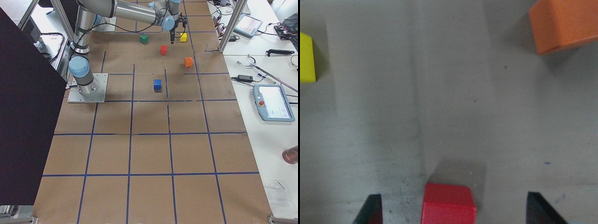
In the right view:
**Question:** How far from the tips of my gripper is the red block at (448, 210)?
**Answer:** roughly 6.7cm

